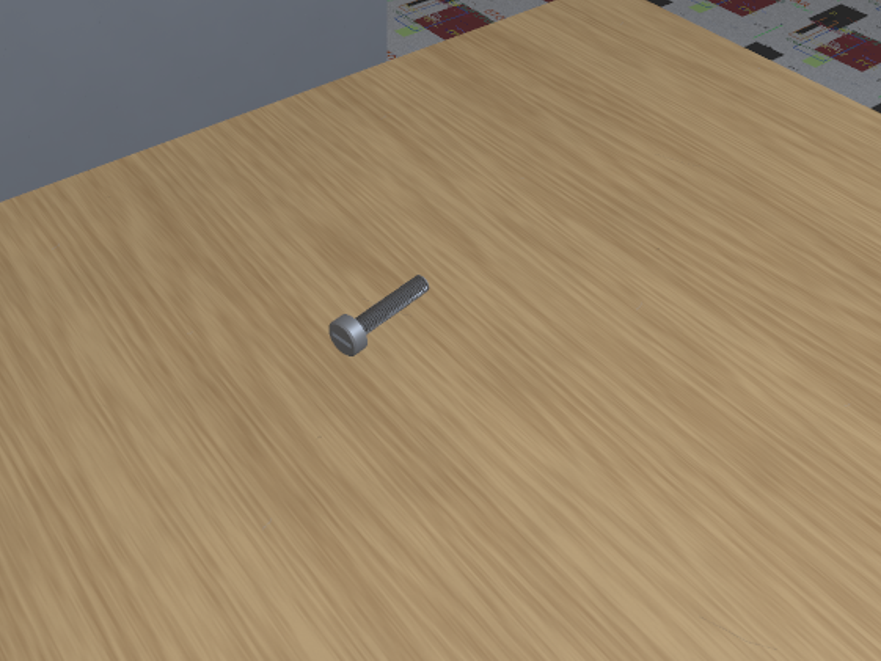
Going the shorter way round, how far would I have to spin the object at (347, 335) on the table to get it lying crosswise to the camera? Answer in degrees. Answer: approx. 48 degrees
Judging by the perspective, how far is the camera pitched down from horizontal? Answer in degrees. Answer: approx. 44 degrees
